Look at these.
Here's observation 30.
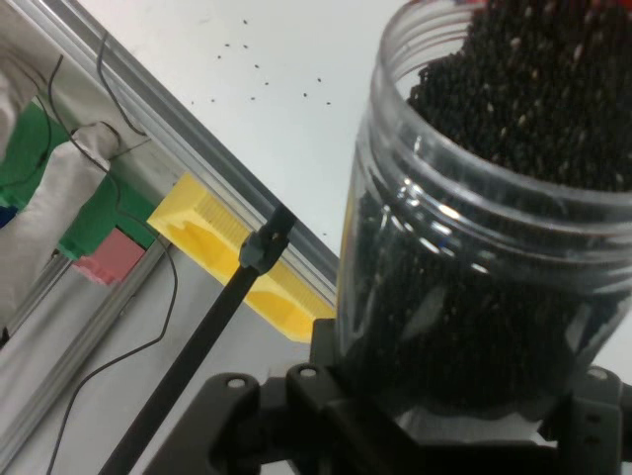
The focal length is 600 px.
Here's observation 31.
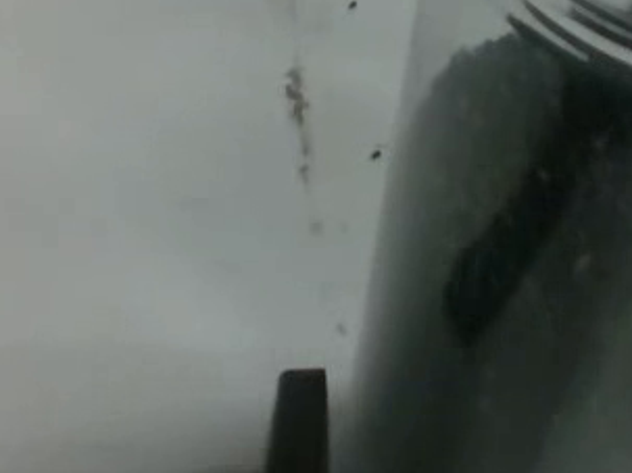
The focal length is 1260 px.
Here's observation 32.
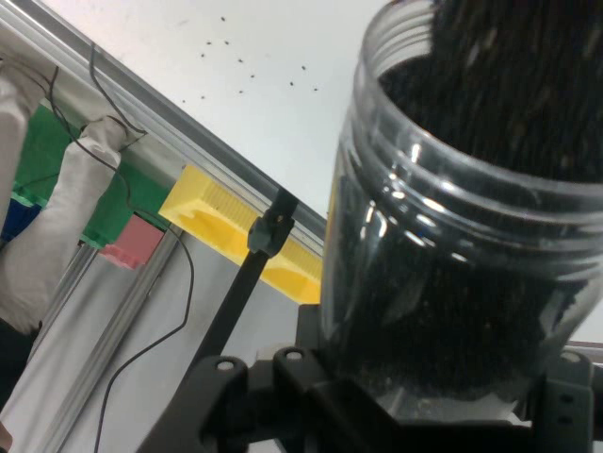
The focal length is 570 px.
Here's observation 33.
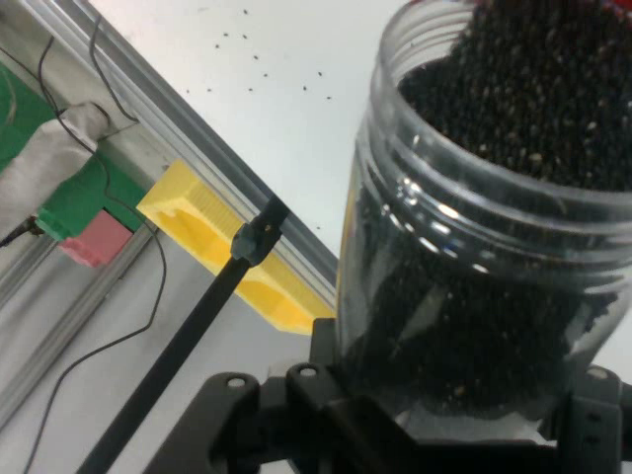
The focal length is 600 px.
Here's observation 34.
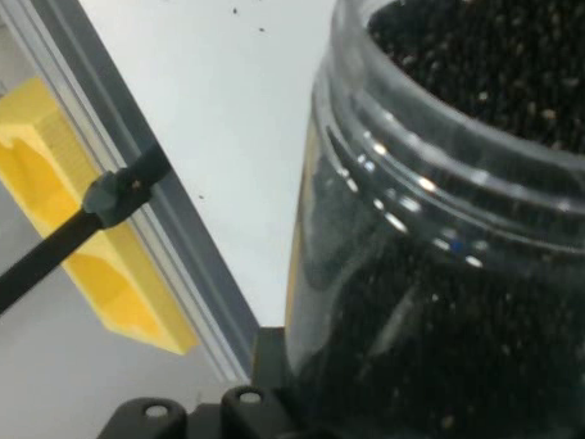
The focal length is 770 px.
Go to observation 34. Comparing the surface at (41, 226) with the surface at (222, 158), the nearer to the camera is the surface at (222, 158).
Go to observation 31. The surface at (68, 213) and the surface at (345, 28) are 0.1 metres apart.
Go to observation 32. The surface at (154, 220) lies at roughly 2.2 metres from the camera.
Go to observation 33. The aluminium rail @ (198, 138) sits 0.6 metres from the camera.
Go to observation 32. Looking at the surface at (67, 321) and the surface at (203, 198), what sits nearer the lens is the surface at (203, 198).
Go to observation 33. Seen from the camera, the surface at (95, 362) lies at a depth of 1.9 metres.
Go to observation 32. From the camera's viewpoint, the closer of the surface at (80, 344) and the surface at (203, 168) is the surface at (203, 168).
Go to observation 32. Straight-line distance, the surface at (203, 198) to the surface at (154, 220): 1.5 metres.
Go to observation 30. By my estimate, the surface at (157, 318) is 2.0 metres from the camera.
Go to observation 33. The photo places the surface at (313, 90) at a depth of 0.4 metres.
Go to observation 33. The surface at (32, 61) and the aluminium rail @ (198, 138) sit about 1.5 metres from each other.
